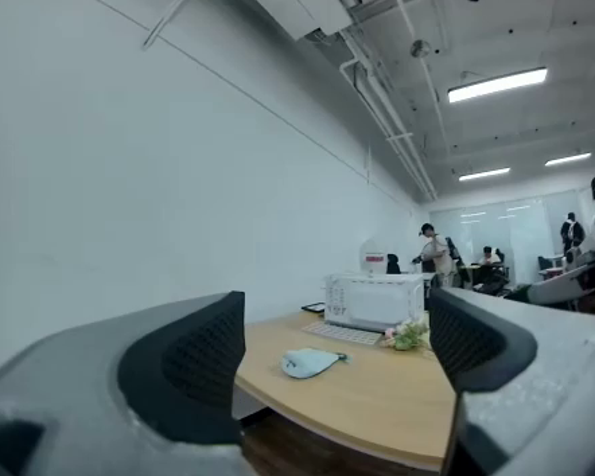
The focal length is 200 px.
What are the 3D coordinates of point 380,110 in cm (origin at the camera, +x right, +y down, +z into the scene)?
(90.9, -143.7, 187.2)

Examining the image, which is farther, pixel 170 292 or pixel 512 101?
pixel 512 101

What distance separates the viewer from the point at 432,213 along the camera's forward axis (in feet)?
15.219

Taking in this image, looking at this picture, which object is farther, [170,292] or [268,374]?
[170,292]

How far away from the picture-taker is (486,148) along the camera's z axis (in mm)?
3021

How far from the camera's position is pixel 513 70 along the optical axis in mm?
1182

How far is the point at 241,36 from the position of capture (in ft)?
3.500

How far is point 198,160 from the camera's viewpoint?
3.272 feet

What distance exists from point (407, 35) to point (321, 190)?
2171mm

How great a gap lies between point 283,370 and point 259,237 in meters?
0.816

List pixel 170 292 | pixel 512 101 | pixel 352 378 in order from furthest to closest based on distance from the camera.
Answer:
pixel 512 101
pixel 170 292
pixel 352 378

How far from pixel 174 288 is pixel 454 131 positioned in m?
4.836

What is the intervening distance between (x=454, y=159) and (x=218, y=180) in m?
5.207

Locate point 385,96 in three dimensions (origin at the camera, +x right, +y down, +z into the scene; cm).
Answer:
(86.9, -145.0, 161.5)

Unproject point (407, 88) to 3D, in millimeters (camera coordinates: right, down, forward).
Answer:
(1604, -2250, 2222)

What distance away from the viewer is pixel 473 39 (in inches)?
42.44

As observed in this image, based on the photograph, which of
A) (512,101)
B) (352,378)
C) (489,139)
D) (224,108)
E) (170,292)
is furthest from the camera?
(489,139)

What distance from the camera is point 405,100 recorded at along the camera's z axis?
248.0 cm

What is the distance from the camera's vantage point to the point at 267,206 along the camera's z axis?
1.336m

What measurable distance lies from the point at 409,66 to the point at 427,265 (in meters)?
4.449

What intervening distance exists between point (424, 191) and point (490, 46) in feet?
11.212

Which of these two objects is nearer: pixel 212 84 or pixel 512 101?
pixel 212 84

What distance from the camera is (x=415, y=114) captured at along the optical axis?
9.098ft
